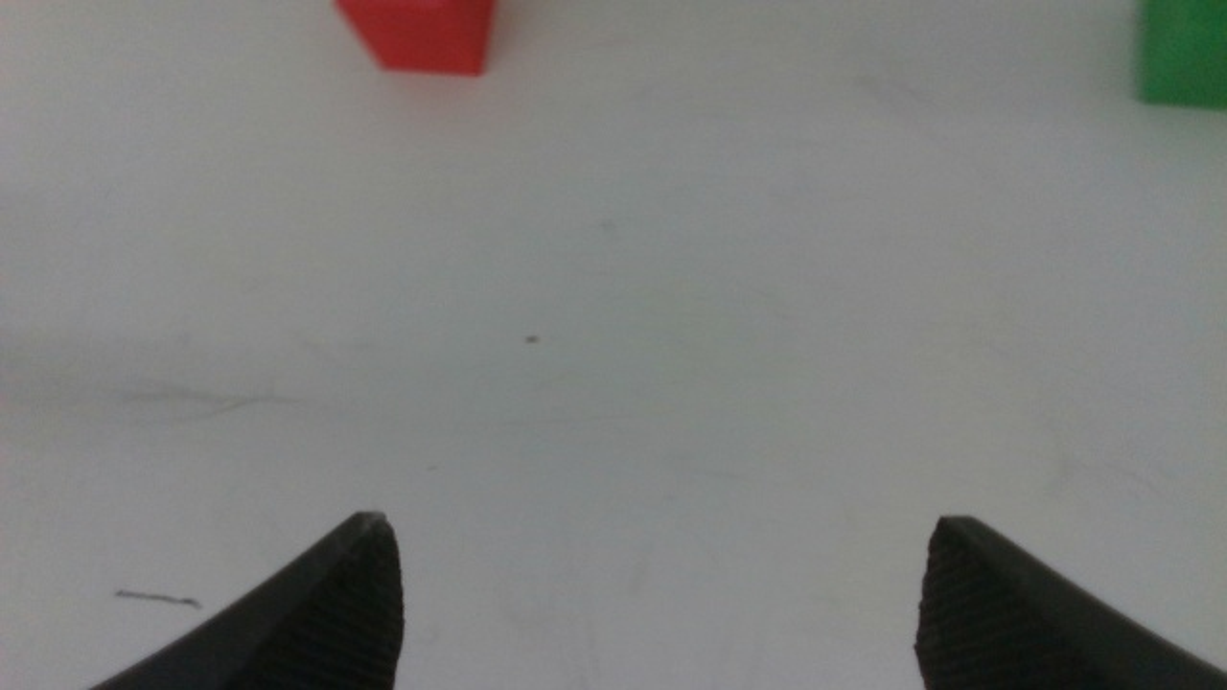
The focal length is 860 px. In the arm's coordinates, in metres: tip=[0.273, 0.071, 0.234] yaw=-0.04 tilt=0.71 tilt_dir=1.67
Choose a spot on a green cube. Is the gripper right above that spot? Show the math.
Green cube: pixel (1181, 50)
Spot straight below the gripper: (702, 639)
Offset right in the image ≈ 0.190 m
Offset up in the image ≈ 0.211 m
Image right, in the arm's axes = (cos(yaw), sin(yaw)) = (cos(-0.04), sin(-0.04)) = (0.999, -0.040)
Image up, in the arm's axes = (-sin(yaw), cos(yaw)) = (0.040, 0.999)
Move = offset right · image right + offset up · image up = 0.190 · (0.999, -0.040) + 0.211 · (0.040, 0.999) = (0.198, 0.203) m
New position = tip + move = (0.273, 0.071) + (0.198, 0.203) = (0.471, 0.274) m
Length of the move = √(0.198² + 0.203²) = 0.284 m
Lined up (within 0.02 m)? 0.284 ≥ 0.02, so no
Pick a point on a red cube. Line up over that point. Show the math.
Red cube: pixel (424, 35)
Spot straight below the gripper: (702, 639)
Offset right in the image ≈ -0.111 m
Offset up in the image ≈ 0.250 m
Image right, in the arm's axes = (cos(yaw), sin(yaw)) = (cos(-0.04), sin(-0.04)) = (0.999, -0.040)
Image up, in the arm's axes = (-sin(yaw), cos(yaw)) = (0.040, 0.999)
Move = offset right · image right + offset up · image up = -0.111 · (0.999, -0.040) + 0.250 · (0.040, 0.999) = (-0.101, 0.254) m
New position = tip + move = (0.273, 0.071) + (-0.101, 0.254) = (0.172, 0.325) m
Length of the move = √((-0.101)² + 0.254²) = 0.273 m
Already lined up (within 0.02 m)? 0.273 ≥ 0.02, so no
